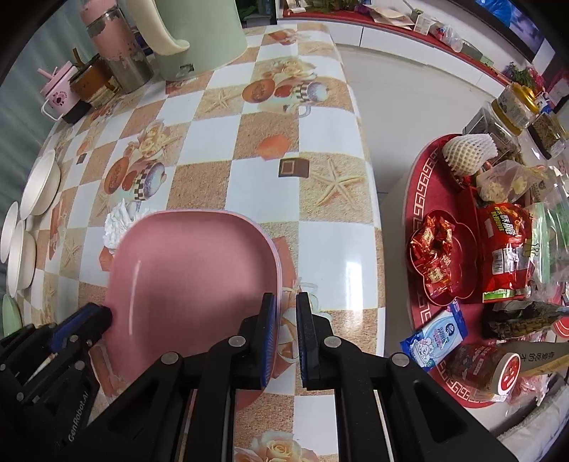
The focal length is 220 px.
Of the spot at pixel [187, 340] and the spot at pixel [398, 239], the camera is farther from the spot at pixel [398, 239].
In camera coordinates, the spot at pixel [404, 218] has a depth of 374 mm.
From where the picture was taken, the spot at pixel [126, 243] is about 134 mm away.
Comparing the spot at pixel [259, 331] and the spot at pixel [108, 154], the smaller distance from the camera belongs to the spot at pixel [259, 331].
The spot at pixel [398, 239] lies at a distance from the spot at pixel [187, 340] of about 396 mm.
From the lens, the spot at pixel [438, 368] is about 296 mm away.
